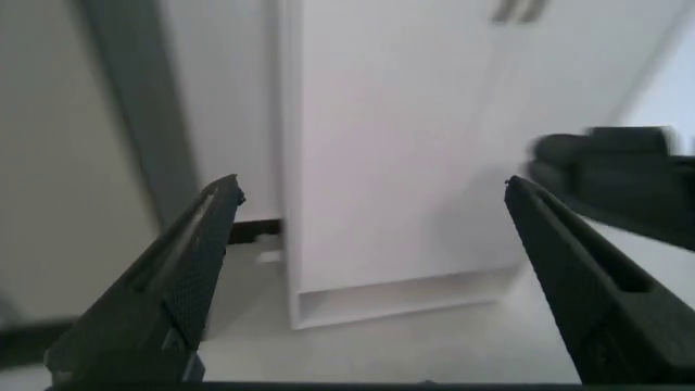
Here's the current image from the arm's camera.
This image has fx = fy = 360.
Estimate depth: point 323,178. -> 0.412 meters.
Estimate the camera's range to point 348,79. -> 0.357 meters.
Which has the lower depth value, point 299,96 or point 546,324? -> Point 299,96.
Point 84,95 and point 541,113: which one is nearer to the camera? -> Point 84,95.
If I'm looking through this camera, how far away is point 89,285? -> 0.433 meters.
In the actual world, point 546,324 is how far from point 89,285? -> 0.782 meters.
